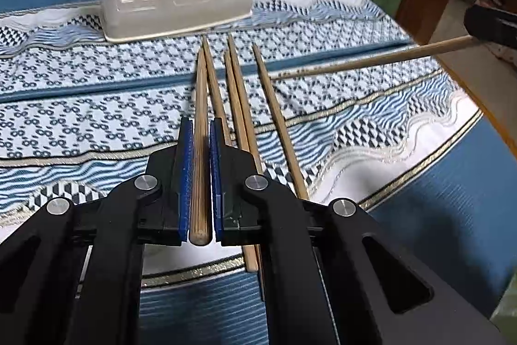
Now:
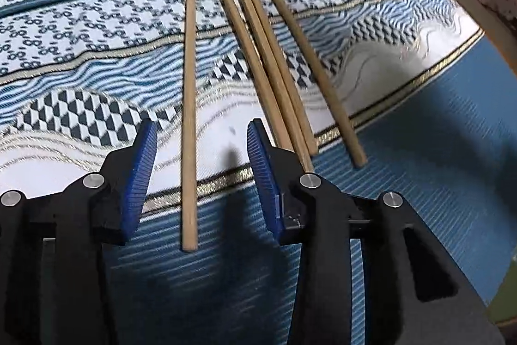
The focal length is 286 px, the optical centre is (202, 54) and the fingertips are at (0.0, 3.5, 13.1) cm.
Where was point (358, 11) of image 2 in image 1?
[347, 114]
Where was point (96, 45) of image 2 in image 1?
[99, 145]
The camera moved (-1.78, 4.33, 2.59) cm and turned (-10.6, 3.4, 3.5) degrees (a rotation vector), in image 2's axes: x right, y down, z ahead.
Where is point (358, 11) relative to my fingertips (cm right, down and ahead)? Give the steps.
Match in image 1: (347, 114)
Lens distortion: too large to triangulate
Estimated depth ≈ 23.9 cm
Right of the camera ≈ 14.8 cm
Down from the camera ≈ -4.1 cm
Offset = (right, down, depth) − fingertips = (14.8, -4.1, 23.9) − (0.0, 3.5, 13.1) = (14.8, -7.6, 10.8) cm
Between the fingers? no
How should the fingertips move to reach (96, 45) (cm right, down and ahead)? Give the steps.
Match in image 1: (99, 145)
Lens distortion: too large to triangulate
Estimated depth ≈ 18.1 cm
Right of the camera ≈ -7.0 cm
Down from the camera ≈ -0.6 cm
Offset = (right, down, depth) − fingertips = (-7.0, -0.6, 18.1) − (0.0, 3.5, 13.1) = (-7.0, -4.1, 5.0) cm
Between the fingers? no
